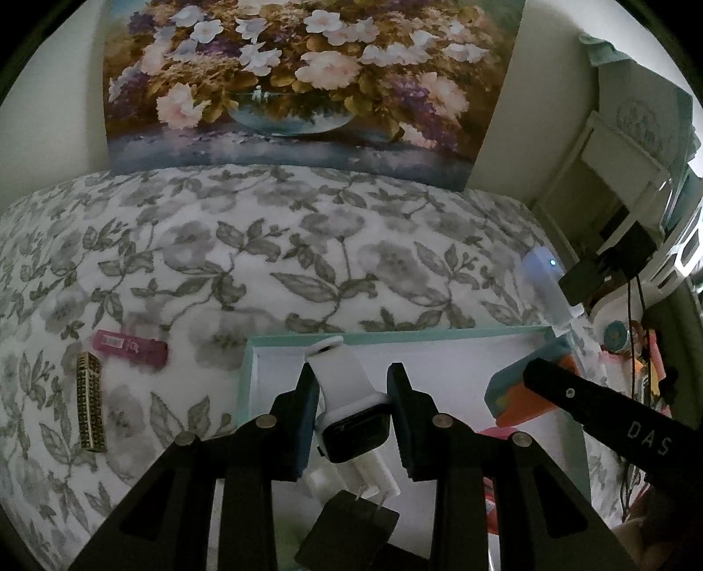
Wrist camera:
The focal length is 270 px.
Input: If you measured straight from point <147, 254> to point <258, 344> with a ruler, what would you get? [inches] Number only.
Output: 6.8
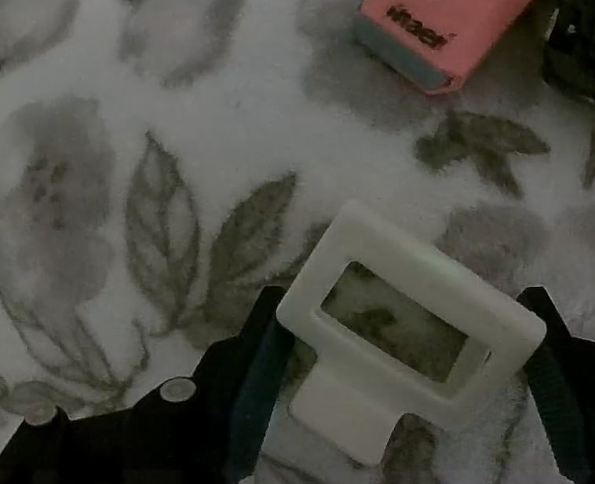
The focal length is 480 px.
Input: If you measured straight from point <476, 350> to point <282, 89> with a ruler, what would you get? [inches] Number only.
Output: 3.4
